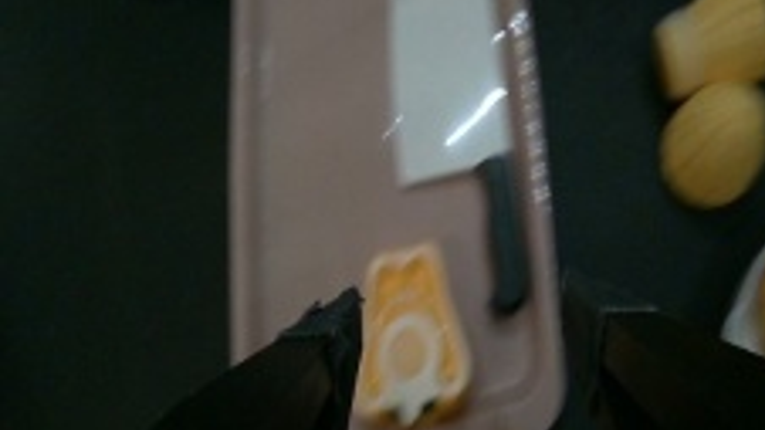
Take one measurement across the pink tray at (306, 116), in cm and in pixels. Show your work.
True size ≈ 16.1 cm
Edges: (230, 189), (547, 160)
Size in the image = √((547 - 230)² + (189 - 160)²) = 318 px
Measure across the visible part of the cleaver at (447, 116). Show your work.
True size ≈ 5.5 cm
Edges: (398, 121), (506, 111)
Size in the image = √((506 - 398)² + (121 - 111)²) = 108 px
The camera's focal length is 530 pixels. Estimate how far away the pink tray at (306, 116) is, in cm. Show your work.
Distance = focal length · true size / size in the image = 530 · 16.1 / 318 = 26.8 cm
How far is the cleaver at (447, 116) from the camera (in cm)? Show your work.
Distance = focal length · true size / size in the image = 530 · 5.5 / 108 = 27.0 cm
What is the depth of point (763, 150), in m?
0.222
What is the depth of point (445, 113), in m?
0.268
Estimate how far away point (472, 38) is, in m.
0.275
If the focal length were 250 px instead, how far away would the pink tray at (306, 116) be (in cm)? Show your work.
Distance = focal length · true size / size in the image = 250 · 16.1 / 318 = 12.7 cm
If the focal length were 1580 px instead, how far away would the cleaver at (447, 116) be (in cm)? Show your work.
Distance = focal length · true size / size in the image = 1580 · 5.5 / 108 = 80.5 cm
